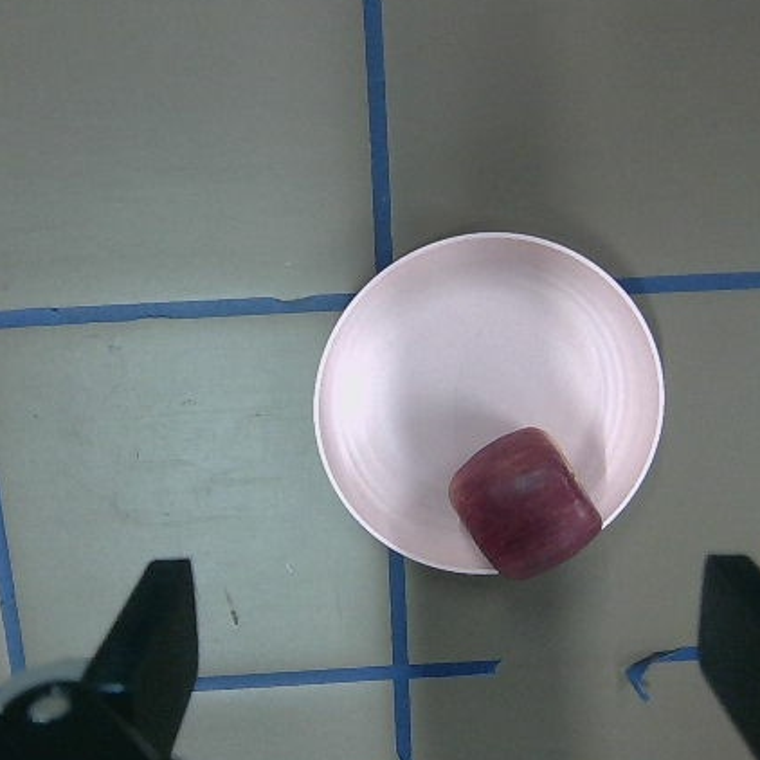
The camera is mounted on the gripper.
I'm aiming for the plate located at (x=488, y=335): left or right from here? Right.
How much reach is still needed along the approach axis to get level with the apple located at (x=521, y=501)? 26.1 cm in the pointing direction.
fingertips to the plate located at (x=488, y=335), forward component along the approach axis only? Around 33.2 cm forward.
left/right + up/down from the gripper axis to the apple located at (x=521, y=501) It's 5.2 cm to the right and 8.2 cm down in the gripper's frame.
